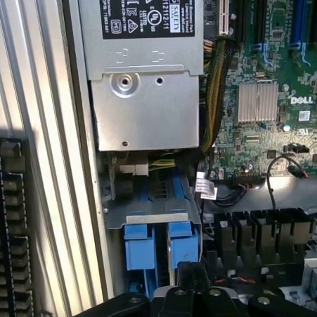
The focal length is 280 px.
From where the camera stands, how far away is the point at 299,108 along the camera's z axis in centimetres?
30.8

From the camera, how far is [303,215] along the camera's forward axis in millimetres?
281

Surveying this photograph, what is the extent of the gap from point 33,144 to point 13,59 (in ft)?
0.319

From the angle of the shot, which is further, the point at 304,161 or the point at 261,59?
the point at 304,161

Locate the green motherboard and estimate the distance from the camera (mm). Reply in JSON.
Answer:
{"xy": [275, 96], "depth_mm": 294}

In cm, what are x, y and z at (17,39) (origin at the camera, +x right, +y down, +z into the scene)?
(-15.2, -12.9, 30.4)

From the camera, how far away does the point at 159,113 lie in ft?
0.539

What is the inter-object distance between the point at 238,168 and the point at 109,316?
0.872 feet

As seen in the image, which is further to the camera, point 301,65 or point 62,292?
point 62,292

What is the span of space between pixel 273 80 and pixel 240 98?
0.144ft

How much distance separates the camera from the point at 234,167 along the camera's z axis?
0.328 metres

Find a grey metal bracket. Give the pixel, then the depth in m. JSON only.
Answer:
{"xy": [150, 214], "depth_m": 0.196}

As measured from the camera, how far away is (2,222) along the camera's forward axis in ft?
1.094

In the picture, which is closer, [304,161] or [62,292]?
[304,161]

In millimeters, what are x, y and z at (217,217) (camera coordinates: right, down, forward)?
(63, 63, 290)

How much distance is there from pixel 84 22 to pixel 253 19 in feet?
0.663

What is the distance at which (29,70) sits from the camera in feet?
1.029

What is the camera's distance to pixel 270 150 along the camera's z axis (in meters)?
0.322

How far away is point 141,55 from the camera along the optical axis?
0.153 metres
